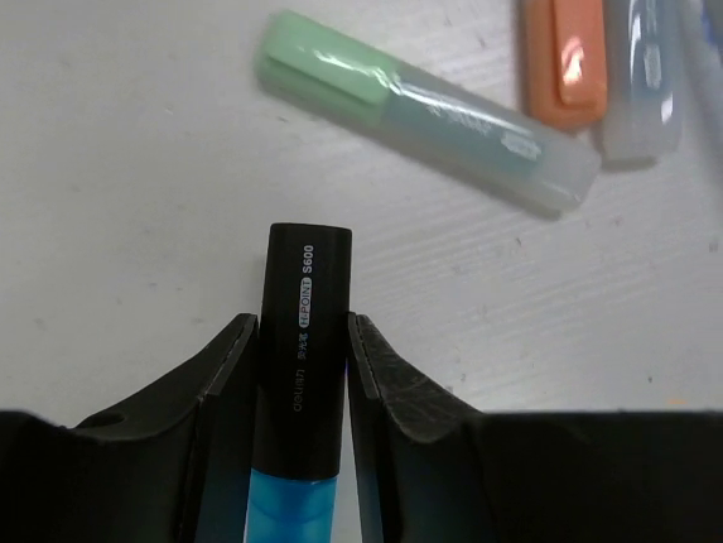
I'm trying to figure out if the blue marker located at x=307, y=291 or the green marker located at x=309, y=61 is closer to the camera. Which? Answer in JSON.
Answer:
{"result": "blue marker"}
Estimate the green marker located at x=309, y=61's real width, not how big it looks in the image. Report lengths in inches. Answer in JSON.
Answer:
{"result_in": 0.9}
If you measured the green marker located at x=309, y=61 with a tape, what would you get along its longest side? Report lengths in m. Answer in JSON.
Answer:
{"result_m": 0.115}
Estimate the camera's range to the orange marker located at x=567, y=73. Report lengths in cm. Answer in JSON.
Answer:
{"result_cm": 15.4}
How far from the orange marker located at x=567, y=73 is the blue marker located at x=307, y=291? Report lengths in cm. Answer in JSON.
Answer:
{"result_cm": 10.8}
